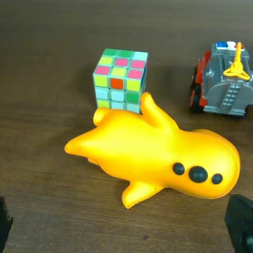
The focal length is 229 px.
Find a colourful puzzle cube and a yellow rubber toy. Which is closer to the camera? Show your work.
Colourful puzzle cube: at (119, 79), depth ≈ 25.2 cm
Yellow rubber toy: at (155, 158), depth ≈ 18.7 cm
Compare the depths: 18.7 < 25.2
Answer: yellow rubber toy
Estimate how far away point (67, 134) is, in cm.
27.2
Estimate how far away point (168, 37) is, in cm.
41.0
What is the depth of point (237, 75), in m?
0.221
